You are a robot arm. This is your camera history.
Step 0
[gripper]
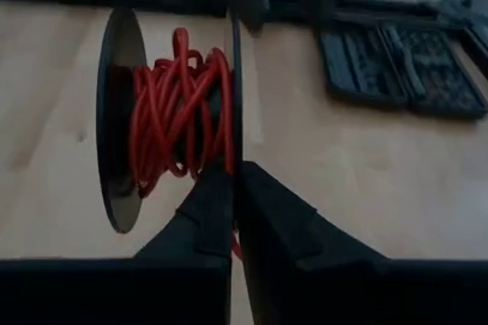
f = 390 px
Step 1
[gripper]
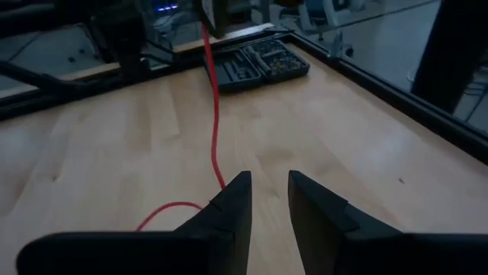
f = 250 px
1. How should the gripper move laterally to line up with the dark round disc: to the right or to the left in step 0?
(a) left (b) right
(a)
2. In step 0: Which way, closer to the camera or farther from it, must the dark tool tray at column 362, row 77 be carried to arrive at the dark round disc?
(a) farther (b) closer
(b)
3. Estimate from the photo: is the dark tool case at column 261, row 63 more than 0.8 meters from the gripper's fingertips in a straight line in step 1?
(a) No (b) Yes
(a)
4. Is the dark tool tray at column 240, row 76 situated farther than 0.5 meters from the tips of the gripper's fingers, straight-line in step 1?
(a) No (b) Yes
(a)
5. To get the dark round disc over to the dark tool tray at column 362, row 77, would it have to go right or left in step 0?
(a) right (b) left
(a)
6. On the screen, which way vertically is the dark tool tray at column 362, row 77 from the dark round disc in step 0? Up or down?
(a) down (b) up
(b)
